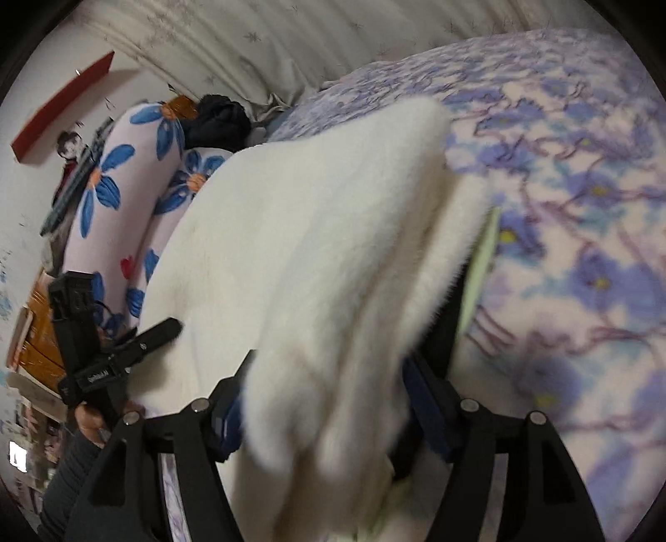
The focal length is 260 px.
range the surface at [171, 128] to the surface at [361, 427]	74.5 centimetres
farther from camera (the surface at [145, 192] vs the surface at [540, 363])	the surface at [145, 192]
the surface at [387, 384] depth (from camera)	10.2 centimetres
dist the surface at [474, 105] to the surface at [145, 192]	66.5 centimetres
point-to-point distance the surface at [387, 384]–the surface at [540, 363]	9.1 centimetres
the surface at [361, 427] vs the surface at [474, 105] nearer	the surface at [361, 427]
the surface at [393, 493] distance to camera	10.4 centimetres
